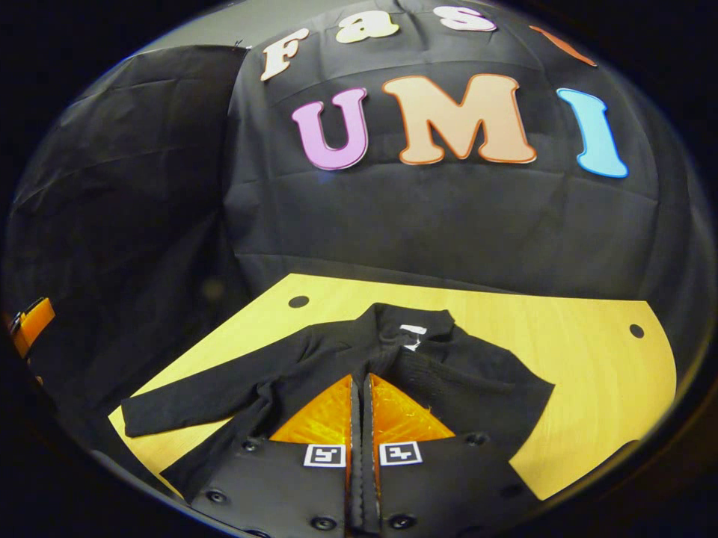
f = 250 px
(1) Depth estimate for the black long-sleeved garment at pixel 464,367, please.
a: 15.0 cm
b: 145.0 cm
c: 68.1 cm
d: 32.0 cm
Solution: d: 32.0 cm
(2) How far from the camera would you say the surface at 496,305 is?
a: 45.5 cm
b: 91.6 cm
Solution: a: 45.5 cm
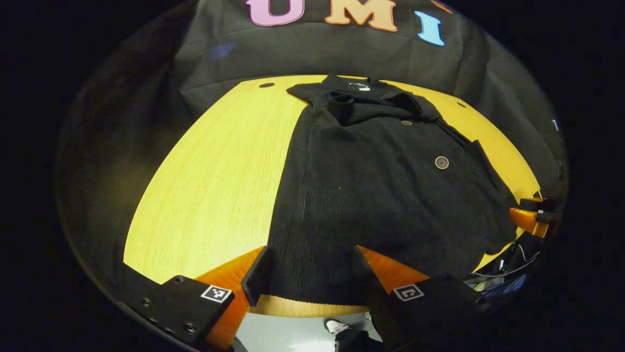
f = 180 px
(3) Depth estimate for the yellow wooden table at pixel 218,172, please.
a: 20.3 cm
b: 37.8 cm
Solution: a: 20.3 cm
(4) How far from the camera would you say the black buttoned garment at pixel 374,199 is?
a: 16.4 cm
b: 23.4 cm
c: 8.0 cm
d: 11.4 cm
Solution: a: 16.4 cm
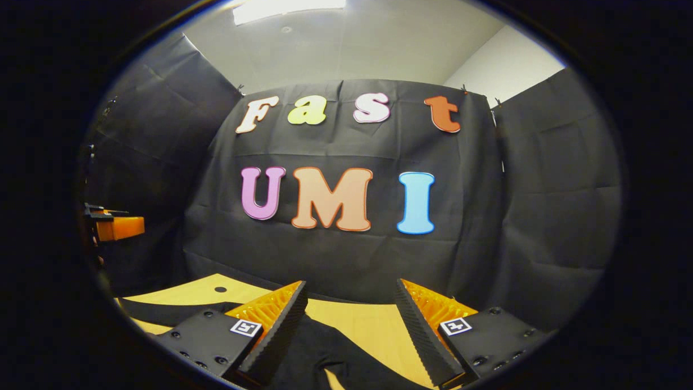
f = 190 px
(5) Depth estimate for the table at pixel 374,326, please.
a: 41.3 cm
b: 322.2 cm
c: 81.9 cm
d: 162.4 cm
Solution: a: 41.3 cm
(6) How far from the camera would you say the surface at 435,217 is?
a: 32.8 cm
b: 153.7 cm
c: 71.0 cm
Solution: c: 71.0 cm
